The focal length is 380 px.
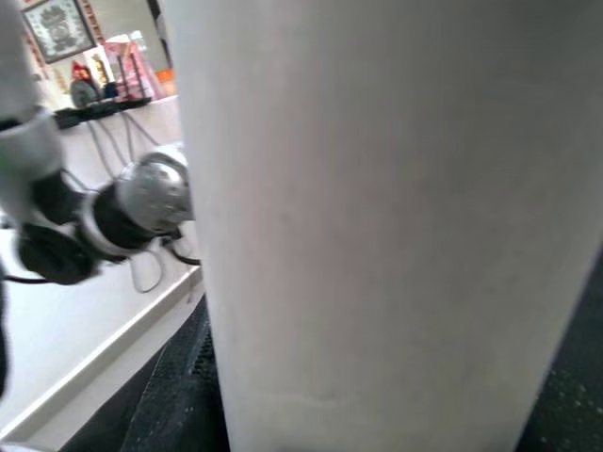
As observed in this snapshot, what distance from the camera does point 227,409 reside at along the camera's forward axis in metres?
0.065

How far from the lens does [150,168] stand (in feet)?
0.972

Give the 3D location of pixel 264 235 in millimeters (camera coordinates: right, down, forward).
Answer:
(-5, 2, 51)

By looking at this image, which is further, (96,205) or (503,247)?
(96,205)

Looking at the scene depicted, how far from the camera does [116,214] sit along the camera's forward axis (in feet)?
1.026

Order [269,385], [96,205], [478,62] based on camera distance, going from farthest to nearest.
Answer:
1. [96,205]
2. [269,385]
3. [478,62]

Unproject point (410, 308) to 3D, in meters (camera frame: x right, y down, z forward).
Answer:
(0.014, 0.011, 0.050)

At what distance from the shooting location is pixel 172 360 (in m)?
0.067

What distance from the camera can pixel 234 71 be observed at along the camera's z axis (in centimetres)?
4.5

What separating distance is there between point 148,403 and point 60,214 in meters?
0.311

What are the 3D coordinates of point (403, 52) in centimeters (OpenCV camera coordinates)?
(1.1, -1.8, 4.0)

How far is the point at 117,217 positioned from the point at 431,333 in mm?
314

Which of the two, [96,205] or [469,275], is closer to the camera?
[469,275]

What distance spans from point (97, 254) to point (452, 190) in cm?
35.3

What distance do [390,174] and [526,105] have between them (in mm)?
16

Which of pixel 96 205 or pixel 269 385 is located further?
pixel 96 205

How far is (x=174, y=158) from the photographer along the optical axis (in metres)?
0.297

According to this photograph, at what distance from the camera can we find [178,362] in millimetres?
67

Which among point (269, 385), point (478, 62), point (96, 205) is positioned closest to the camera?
point (478, 62)

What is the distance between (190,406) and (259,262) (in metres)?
0.029

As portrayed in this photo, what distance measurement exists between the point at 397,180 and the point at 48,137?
333 millimetres

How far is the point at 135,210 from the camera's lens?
0.305m

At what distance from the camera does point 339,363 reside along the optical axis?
0.055 metres
